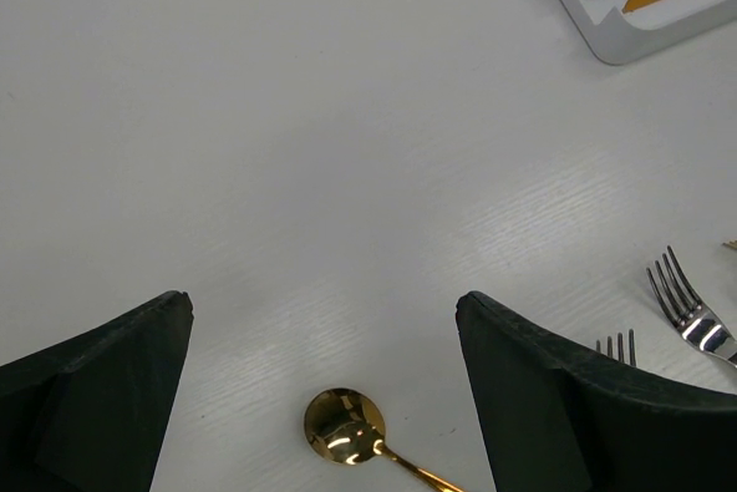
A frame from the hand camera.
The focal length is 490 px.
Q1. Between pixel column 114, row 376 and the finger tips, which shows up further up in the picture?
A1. the finger tips

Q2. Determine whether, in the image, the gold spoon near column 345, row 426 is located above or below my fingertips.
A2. below

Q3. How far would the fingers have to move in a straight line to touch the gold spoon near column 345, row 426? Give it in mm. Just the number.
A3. 130

